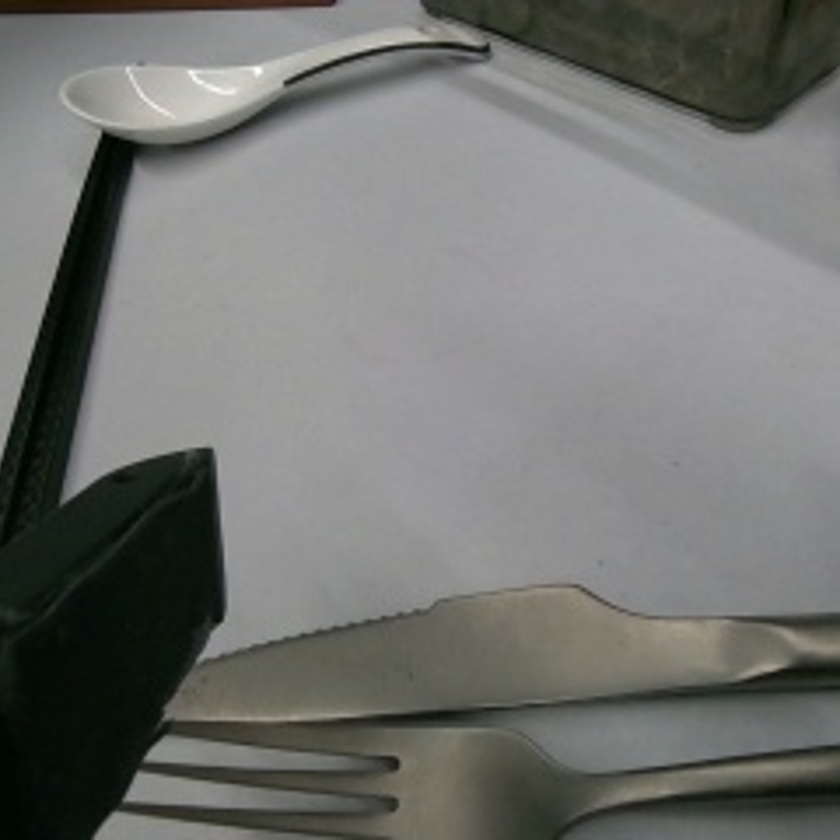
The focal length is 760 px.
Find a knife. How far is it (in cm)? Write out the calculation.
Position in the image: (537, 645)
Edges: (560, 585), (567, 697)
Size in the image = √((567 - 560)² + (697 - 585)²) = 112 px
Real size ≈ 1.9 cm
Distance = focal length × real size / size in the image = 760 × 1.9 / 112 = 12.9 cm
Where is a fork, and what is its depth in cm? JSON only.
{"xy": [463, 782], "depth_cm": 11.6}
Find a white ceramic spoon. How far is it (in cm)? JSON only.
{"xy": [159, 106], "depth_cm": 24.3}
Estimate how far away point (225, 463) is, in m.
0.163
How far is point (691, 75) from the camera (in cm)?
20.9
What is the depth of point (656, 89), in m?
0.221
